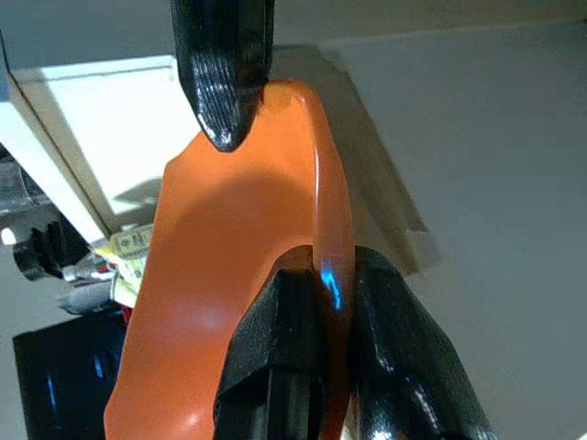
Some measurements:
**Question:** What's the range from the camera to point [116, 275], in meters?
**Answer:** 0.767

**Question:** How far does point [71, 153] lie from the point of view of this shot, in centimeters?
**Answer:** 54.3

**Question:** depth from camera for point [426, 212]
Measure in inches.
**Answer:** 18.8

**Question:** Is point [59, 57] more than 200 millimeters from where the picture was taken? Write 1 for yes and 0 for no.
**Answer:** 1

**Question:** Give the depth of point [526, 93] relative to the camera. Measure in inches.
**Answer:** 25.6

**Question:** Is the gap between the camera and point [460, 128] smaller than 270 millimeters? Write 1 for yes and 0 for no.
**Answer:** 0

